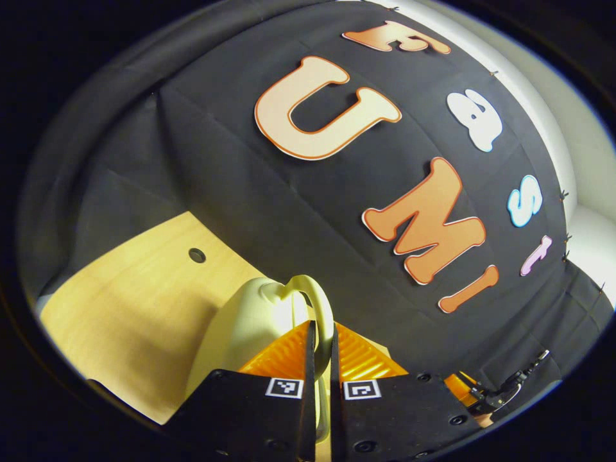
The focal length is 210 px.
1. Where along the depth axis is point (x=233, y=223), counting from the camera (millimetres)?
662 millimetres
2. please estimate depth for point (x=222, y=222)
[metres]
0.668 metres
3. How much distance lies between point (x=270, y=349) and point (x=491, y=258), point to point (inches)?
34.6 inches
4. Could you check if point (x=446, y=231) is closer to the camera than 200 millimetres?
No
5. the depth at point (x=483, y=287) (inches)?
24.4 inches
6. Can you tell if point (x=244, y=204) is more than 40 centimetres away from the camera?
Yes
